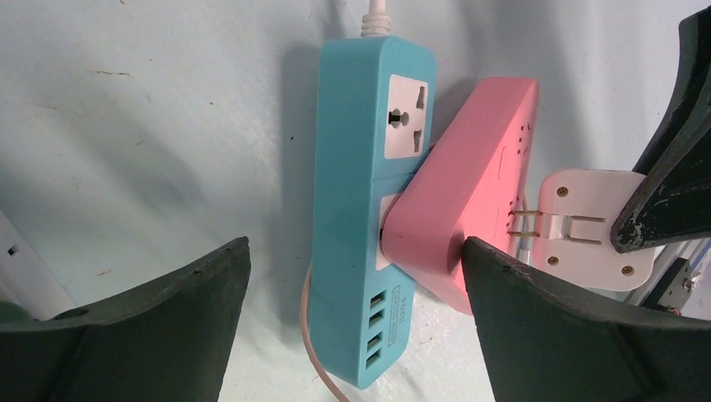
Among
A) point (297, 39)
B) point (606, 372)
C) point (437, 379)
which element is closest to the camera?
point (606, 372)

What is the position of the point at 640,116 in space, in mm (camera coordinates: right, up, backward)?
(268, 80, -338)

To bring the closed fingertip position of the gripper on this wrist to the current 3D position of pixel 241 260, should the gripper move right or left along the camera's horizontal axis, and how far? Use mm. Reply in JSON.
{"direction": "left", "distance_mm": 43}

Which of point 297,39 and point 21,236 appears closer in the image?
point 21,236

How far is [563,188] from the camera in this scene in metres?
0.193

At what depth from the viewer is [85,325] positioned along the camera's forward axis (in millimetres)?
61

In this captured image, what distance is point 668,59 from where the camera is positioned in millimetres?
343

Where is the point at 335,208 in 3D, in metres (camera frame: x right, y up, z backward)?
(-0.010, -0.003, -0.160)

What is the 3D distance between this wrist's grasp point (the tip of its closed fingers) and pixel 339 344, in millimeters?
52

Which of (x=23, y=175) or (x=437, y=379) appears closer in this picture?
(x=23, y=175)

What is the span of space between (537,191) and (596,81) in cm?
10.6

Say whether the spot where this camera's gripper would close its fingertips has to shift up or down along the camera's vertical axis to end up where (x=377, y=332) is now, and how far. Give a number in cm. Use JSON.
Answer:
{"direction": "down", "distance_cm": 4.3}

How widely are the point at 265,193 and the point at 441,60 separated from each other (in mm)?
128

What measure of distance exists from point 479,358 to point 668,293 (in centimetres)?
31.5

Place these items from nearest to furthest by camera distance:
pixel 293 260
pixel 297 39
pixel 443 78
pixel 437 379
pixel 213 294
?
pixel 213 294
pixel 297 39
pixel 293 260
pixel 443 78
pixel 437 379

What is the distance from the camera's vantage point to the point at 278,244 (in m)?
0.184

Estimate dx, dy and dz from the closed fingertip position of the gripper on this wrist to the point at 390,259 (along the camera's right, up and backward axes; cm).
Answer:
(1.6, -0.7, -1.3)

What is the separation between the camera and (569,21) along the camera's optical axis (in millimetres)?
261

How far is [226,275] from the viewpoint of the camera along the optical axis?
0.122 m

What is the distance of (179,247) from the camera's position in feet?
0.528

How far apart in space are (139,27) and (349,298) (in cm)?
13.9

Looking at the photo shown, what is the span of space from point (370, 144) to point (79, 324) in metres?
0.108

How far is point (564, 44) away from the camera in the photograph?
0.263 metres

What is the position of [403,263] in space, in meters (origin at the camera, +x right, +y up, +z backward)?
(0.020, -0.027, -0.159)

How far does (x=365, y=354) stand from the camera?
16.6cm

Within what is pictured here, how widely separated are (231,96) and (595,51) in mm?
284

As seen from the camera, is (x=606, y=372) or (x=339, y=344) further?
(x=339, y=344)
